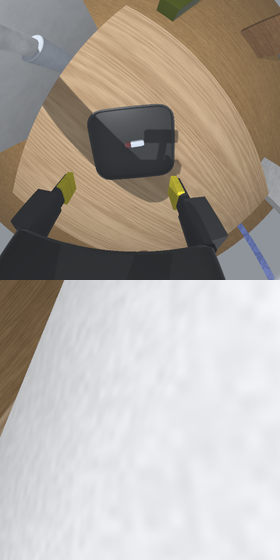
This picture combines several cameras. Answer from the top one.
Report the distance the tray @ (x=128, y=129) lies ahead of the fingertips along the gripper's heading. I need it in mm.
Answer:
about 214 mm
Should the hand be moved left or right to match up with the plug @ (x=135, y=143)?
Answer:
right
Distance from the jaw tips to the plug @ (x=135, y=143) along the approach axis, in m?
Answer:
about 0.201 m
